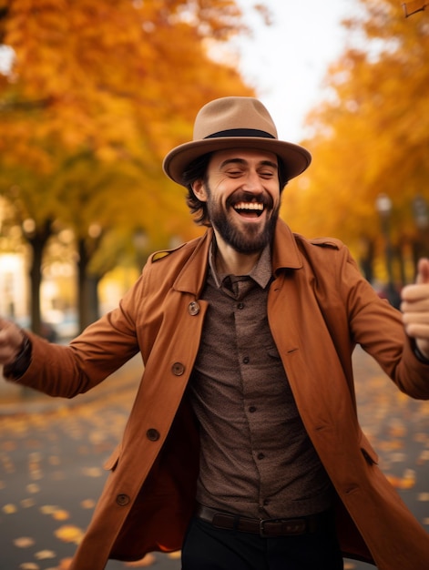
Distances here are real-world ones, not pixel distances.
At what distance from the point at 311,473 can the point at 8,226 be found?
50.9 feet

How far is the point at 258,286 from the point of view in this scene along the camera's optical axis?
8.71 ft

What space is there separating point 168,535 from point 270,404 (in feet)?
2.79

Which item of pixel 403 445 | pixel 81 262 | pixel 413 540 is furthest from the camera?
pixel 81 262

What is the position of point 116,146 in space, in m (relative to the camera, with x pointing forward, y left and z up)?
(13.66, 2.08, 2.93)

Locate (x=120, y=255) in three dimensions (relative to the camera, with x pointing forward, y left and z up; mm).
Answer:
(29391, 4260, 1344)

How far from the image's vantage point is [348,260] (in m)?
2.57

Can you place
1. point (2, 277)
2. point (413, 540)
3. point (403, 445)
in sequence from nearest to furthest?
point (413, 540) → point (403, 445) → point (2, 277)

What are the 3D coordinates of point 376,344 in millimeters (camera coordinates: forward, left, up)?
(2338, -586, -215)

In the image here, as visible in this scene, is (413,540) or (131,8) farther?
(131,8)

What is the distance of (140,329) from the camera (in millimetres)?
2717

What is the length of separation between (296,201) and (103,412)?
24.7 metres

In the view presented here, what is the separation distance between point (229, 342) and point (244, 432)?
1.17 feet

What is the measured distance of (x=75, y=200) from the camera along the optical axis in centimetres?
1505

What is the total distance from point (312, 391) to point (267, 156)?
3.30ft

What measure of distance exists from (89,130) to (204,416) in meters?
8.06

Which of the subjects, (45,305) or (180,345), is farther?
(45,305)

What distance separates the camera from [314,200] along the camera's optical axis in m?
28.3

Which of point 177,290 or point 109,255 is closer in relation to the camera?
point 177,290

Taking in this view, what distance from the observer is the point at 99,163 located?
14.4m

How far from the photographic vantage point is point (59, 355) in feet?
8.52

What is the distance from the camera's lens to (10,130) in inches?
408

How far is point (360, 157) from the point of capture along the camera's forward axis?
17.2 m
